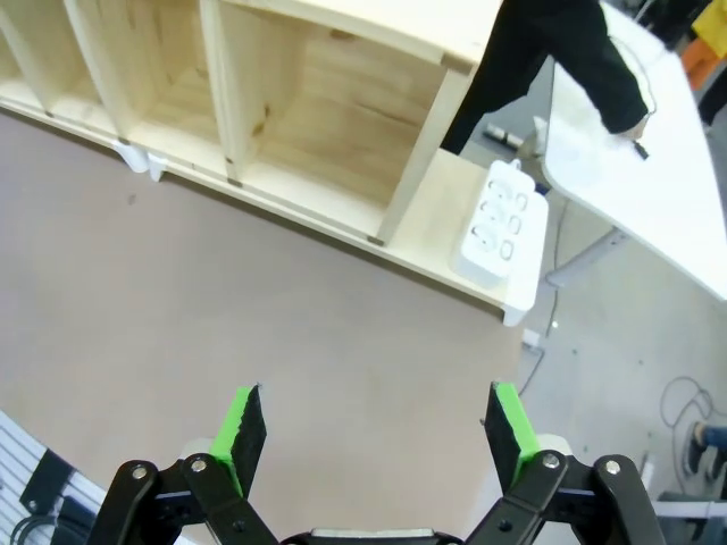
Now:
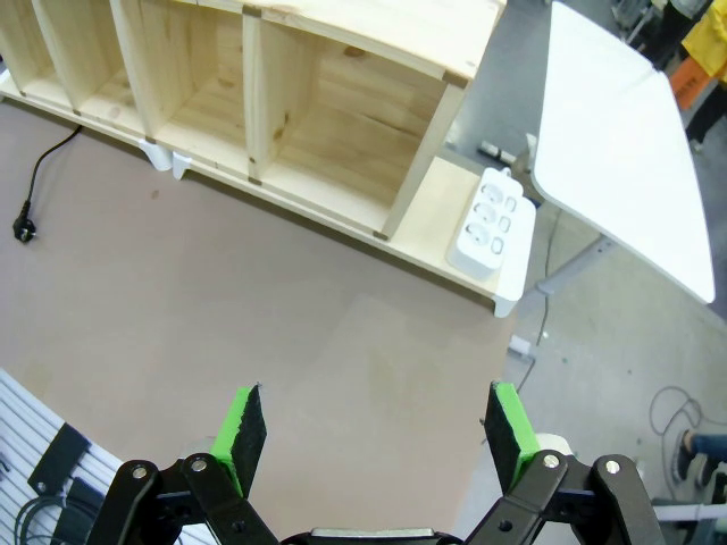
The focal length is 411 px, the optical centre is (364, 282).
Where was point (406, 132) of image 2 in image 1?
[403, 121]
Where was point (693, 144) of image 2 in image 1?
[704, 128]
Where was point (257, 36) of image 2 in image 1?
[218, 22]
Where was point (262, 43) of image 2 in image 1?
[226, 29]
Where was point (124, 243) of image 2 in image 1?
[99, 254]
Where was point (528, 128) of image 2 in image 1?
[537, 111]
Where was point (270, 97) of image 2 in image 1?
[244, 89]
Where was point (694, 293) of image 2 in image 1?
[710, 288]
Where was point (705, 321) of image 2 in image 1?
[717, 310]
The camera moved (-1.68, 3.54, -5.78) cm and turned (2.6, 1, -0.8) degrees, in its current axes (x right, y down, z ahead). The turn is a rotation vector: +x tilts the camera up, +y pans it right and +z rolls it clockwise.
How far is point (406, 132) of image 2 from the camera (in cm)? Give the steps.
Match in image 1: (403, 121)
Lens distortion: too large to triangulate
Estimated depth ≈ 60.6 cm
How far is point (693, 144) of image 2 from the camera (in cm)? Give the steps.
Match in image 1: (704, 128)
Lens distortion: too large to triangulate
Estimated depth ≈ 289.0 cm
